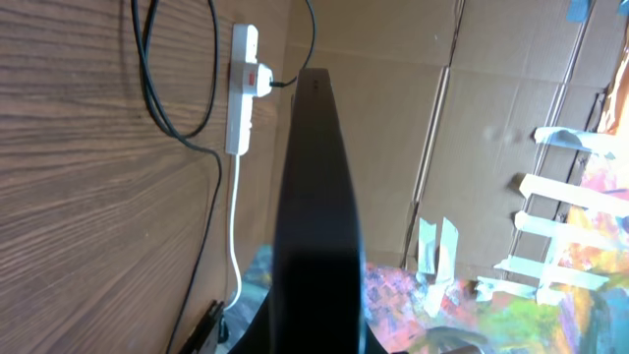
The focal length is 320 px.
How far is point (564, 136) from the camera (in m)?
0.862
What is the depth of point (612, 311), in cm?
94.6
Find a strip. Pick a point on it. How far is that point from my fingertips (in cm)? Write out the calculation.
Where the fingertips would meet: at (312, 290), depth ≈ 9.5 cm
Strip: at (516, 265), depth ≈ 94.9 cm
Forward = object depth - fingertip depth = 94.9 - 9.5 = 85.4 cm
Right of the fingertips ≈ 60.4 cm
Down from the fingertips ≈ 22.9 cm
Straight-line distance = √(forward² + right² + down²) = √(85.4² + 60.4² + 22.9²) = 107.1 cm
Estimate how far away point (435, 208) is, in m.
0.940
